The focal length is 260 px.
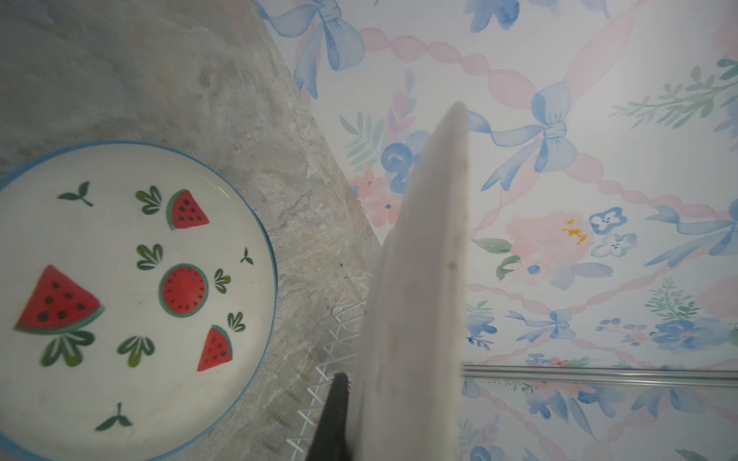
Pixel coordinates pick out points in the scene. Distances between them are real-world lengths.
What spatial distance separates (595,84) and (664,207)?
27.8 centimetres

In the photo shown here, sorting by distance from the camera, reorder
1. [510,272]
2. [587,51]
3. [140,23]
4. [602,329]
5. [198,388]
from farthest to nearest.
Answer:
[602,329], [510,272], [587,51], [140,23], [198,388]

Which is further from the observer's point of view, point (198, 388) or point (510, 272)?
point (510, 272)

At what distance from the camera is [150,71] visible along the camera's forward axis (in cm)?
23.7

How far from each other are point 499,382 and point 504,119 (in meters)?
0.88

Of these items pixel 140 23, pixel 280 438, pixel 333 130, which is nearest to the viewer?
pixel 140 23

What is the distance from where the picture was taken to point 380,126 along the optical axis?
47.9 cm

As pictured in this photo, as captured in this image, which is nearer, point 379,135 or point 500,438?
point 379,135

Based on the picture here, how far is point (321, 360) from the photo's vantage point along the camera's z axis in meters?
0.38

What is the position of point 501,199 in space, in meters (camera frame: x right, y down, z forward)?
(0.265, -0.057, 0.534)

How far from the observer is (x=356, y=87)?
443 mm

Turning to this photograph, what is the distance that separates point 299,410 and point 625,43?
61.3 centimetres

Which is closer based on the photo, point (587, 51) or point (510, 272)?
point (587, 51)

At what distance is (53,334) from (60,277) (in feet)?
0.10

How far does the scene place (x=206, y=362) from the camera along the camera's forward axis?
215 millimetres

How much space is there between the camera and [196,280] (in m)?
0.22

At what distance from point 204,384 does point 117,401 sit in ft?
0.20

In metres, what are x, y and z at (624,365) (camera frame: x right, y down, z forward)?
(0.770, 0.379, 0.799)

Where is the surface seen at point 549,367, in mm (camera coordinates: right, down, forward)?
(604, 430, 882)

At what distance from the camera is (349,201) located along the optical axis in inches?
21.51

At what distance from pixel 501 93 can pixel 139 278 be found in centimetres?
49.4

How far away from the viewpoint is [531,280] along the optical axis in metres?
0.66

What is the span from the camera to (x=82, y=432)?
0.457 ft
